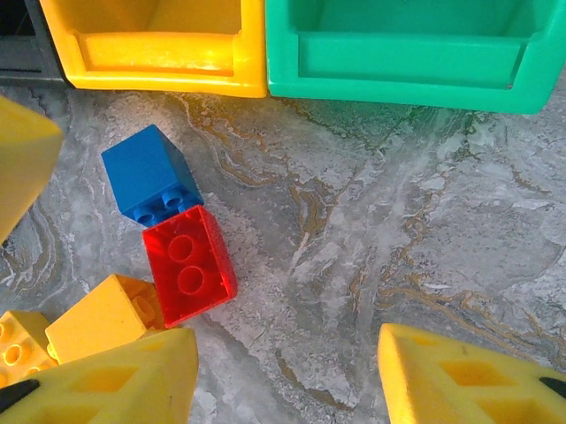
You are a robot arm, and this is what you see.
How much farther from the camera is the spot at pixel (506, 143) than the spot at pixel (148, 403)?
0.105 meters
What's the spatial distance between the spot at pixel (505, 45) and the spot at pixel (148, 403)?
0.169 meters
Distance of the spot at pixel (517, 161) from the lens?
0.164 meters
Please report the distance between the lens and the spot at pixel (470, 128).
0.174 meters
Which is closer to where the photo was taken from, the spot at pixel (420, 15) or the spot at pixel (505, 45)?
the spot at pixel (505, 45)
